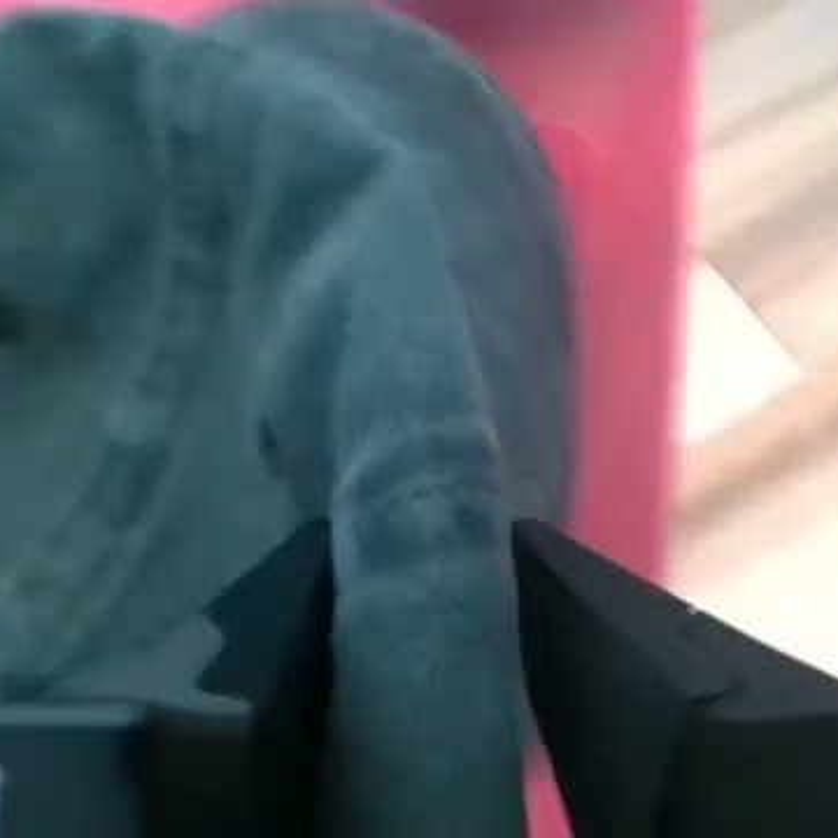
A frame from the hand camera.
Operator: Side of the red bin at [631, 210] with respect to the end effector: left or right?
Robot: For the red bin at [631, 210], it's right.
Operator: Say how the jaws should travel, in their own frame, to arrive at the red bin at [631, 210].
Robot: You'd move 7.1 centimeters to the right, 3.9 centimeters up and 13.5 centimeters forward.
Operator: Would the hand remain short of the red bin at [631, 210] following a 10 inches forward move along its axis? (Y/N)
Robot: N
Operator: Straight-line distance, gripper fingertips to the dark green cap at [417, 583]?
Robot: 2.4 centimeters.
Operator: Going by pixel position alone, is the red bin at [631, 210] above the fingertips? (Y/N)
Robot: Y.
